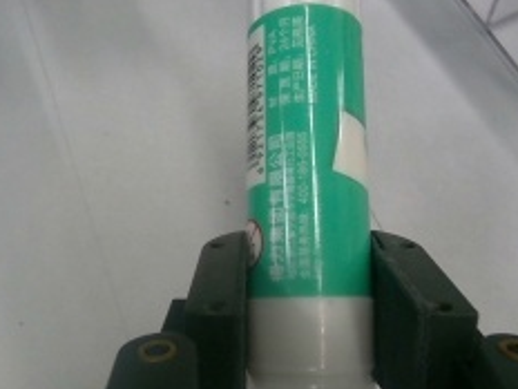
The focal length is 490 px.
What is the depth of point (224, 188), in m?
0.175
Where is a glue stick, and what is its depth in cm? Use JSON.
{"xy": [307, 162], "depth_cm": 7.7}
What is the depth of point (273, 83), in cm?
8.0
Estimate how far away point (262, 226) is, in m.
0.080
